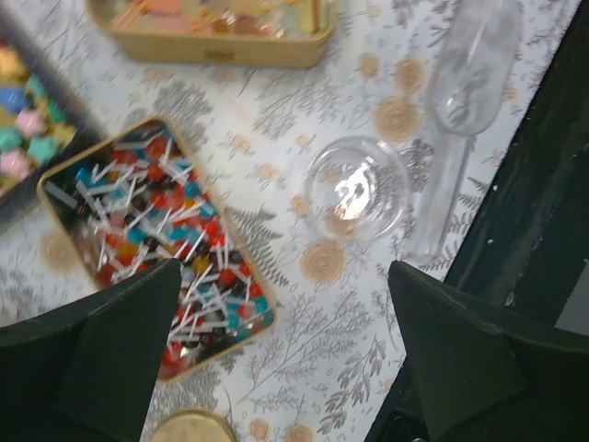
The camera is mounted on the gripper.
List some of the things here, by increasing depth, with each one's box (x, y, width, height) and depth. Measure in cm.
- beige plastic container: [86, 0, 251, 67], 27.9 cm
- black candy tray: [0, 4, 105, 228], 28.2 cm
- lollipop container: [38, 117, 238, 264], 28.5 cm
- clear plastic scoop: [409, 0, 112, 263], 33.0 cm
- clear plastic cup: [304, 136, 106, 106], 33.2 cm

